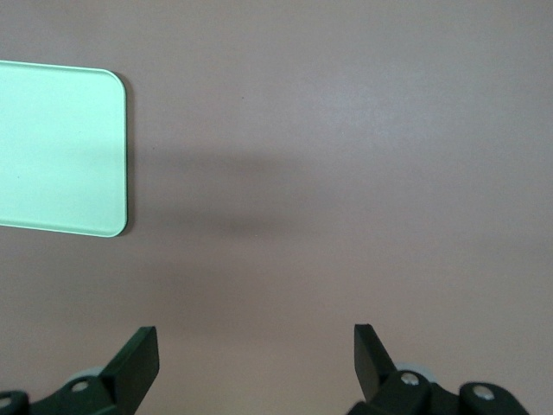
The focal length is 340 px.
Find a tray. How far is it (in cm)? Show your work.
Location: (62, 112)
Endpoints: (63, 67), (63, 231)
Apparent size = 231 - 67 = 164 px
Real size ≈ 26.4 cm
Distance from the camera = focal length * real size / apparent size = 340 * 26.4 / 164 = 54.7 cm
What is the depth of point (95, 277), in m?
0.584
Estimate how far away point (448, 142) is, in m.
0.486
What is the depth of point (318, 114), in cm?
49.3
